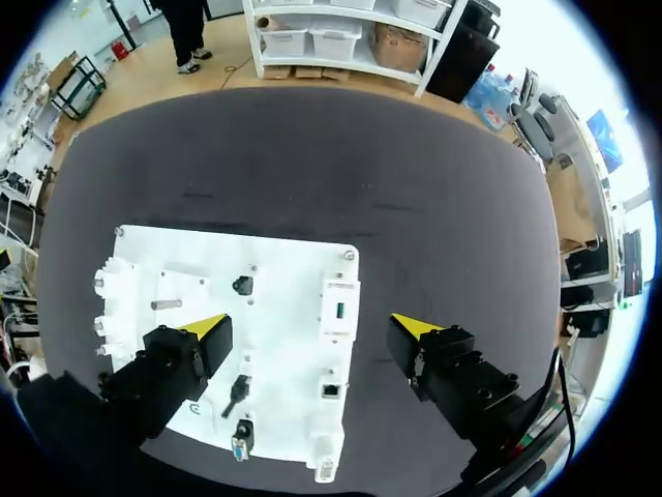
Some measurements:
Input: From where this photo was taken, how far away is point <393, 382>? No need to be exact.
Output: 185 mm
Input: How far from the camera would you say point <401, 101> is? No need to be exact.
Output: 259 mm
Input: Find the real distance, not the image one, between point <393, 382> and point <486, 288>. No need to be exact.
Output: 160 mm
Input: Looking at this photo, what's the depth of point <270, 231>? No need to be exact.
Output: 211 mm
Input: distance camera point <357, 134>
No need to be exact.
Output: 240 mm
